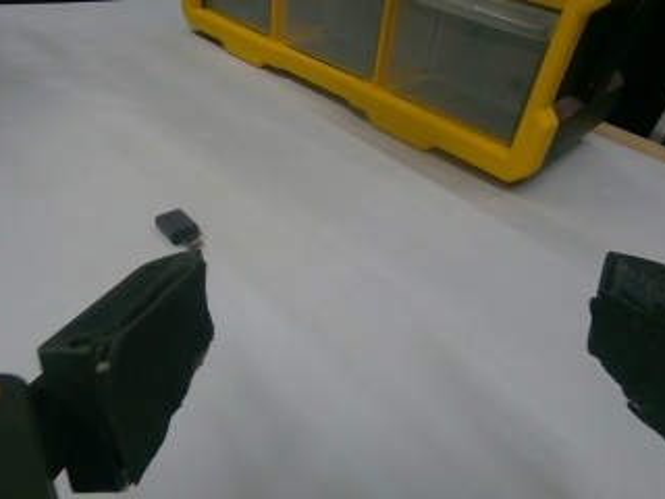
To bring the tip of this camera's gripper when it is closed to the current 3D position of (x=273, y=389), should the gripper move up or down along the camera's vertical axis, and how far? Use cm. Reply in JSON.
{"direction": "down", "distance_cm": 4.6}

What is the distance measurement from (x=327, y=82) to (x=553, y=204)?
20.1cm

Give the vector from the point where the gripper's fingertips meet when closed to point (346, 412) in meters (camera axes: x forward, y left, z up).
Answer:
(0.052, 0.009, -0.053)

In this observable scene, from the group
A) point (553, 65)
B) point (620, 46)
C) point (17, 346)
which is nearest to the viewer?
point (17, 346)

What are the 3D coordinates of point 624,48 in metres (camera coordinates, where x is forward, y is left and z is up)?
(0.290, -0.195, 0.134)

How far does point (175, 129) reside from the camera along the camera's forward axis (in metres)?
0.32

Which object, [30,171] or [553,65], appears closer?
[553,65]

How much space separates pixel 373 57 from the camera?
33.7cm

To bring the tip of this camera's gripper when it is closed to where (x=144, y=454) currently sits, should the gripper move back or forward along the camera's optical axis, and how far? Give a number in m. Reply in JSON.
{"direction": "back", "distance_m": 0.045}

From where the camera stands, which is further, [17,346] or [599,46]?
[599,46]

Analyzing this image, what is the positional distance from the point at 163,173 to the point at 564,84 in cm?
24.3

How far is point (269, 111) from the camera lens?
352 mm

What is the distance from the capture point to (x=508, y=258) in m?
0.24

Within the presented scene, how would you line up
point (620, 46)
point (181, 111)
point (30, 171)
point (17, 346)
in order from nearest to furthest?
point (17, 346)
point (30, 171)
point (620, 46)
point (181, 111)

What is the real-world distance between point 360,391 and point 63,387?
0.12 meters

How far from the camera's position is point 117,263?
212 millimetres

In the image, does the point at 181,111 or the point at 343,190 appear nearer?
the point at 343,190

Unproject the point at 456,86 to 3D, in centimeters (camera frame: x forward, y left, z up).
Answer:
(29.7, -8.3, 10.9)

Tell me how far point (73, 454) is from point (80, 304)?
145mm

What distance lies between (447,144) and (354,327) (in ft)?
0.55

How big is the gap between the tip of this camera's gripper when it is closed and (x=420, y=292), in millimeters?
108

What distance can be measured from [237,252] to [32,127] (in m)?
0.18

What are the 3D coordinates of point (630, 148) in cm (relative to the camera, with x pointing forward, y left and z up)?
(36.9, -25.3, 8.6)

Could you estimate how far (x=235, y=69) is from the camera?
0.41 meters

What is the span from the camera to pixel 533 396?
0.17m

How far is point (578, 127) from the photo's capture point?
30.8cm

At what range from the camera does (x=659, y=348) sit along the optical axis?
7.2 cm
